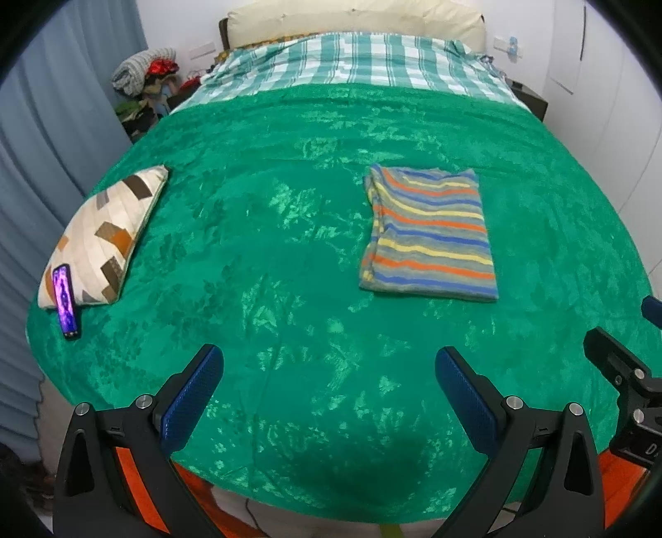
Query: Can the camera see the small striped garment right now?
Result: Yep
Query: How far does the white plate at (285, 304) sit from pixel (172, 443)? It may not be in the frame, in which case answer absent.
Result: absent
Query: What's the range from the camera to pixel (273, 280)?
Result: 0.339 metres
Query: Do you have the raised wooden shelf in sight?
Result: Nope
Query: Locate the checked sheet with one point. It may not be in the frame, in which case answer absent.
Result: (352, 62)
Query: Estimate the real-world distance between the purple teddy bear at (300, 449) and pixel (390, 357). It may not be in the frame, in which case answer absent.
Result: absent
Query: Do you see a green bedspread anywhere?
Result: Yep
